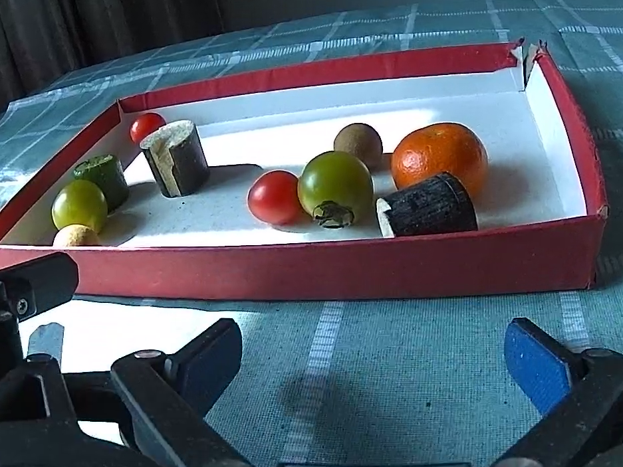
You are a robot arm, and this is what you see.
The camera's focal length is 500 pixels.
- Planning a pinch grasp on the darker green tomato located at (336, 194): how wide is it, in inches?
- about 1.3 in
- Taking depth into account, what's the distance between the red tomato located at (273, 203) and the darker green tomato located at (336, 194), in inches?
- about 1.4 in
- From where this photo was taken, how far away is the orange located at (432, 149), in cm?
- about 22.1 cm
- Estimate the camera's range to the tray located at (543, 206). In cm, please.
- about 21.9 cm
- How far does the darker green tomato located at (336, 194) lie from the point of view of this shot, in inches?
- about 8.5 in
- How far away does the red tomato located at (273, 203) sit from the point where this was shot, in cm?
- about 23.0 cm
